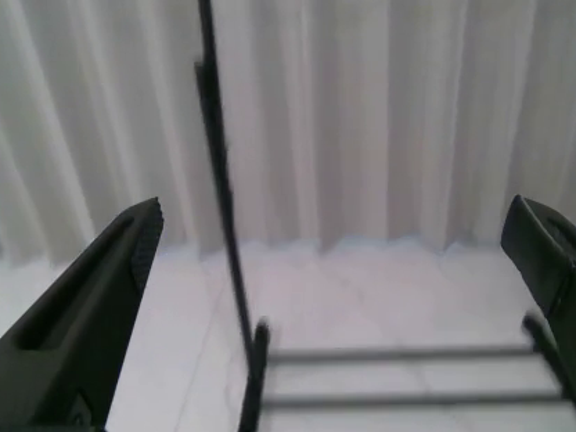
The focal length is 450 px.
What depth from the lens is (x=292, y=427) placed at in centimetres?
95.9

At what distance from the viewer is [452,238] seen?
155.3cm

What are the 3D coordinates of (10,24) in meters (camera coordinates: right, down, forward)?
(-0.801, -0.555, 1.315)

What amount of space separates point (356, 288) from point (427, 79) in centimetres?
67.3

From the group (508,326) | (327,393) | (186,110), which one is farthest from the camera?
(186,110)

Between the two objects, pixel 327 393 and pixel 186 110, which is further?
pixel 186 110

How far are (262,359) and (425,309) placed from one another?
50.0cm

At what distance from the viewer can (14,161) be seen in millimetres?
1463

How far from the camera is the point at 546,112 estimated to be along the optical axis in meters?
1.361

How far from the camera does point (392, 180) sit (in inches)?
58.78

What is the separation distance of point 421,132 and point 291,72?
453 mm

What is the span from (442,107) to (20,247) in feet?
5.029

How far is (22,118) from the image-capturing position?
56.42 inches

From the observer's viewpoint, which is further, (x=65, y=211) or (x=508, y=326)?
(x=65, y=211)

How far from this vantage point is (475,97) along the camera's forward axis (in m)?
1.352

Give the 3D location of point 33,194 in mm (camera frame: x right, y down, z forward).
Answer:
(-852, -72, 1526)

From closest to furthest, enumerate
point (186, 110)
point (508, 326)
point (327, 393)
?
point (327, 393) → point (508, 326) → point (186, 110)

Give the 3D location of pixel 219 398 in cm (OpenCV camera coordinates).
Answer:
(-15.9, 42.6, 104.7)

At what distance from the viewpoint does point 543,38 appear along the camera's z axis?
1265 millimetres

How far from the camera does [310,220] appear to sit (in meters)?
1.567

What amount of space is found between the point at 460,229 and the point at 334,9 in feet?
2.757

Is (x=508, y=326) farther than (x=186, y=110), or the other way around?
(x=186, y=110)

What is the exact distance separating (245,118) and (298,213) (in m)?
0.384
